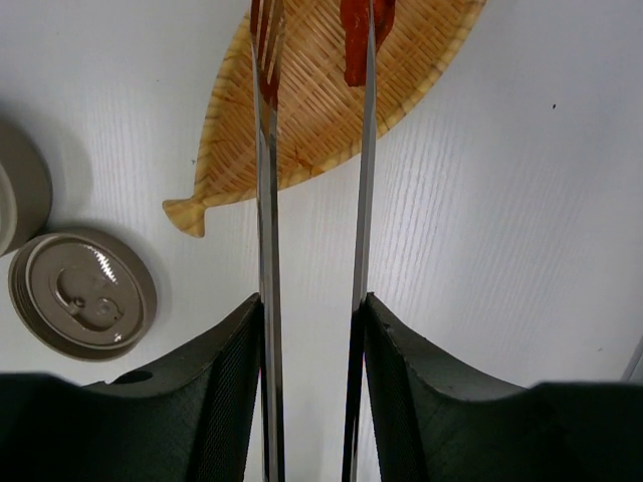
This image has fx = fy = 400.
1. Along the approach axis only, how far from the fingertips to the leaf-shaped woven dish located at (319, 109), in centimetres?
15.1 cm
2. lateral offset of the leaf-shaped woven dish from the gripper fingers, in centimetres?
0.3 cm to the right
